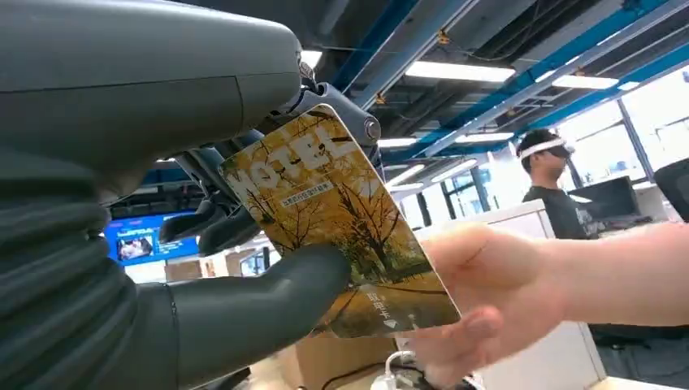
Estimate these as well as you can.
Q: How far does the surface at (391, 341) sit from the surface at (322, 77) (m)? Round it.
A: Best guess: 3.04 m.
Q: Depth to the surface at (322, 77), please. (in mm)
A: 3392 mm.
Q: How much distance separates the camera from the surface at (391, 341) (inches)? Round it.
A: Somewhere near 30 in.
